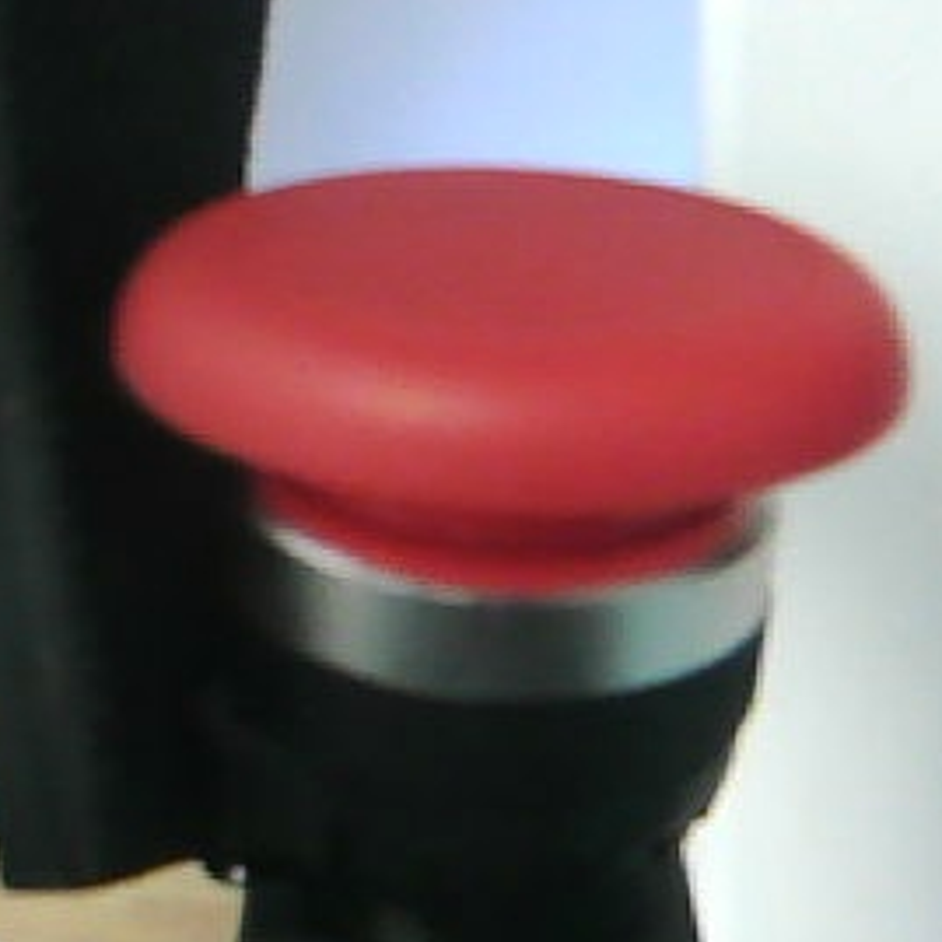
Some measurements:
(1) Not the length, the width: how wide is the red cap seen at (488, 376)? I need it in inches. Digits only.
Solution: 1.6
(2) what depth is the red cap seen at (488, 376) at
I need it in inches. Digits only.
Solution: 3.1
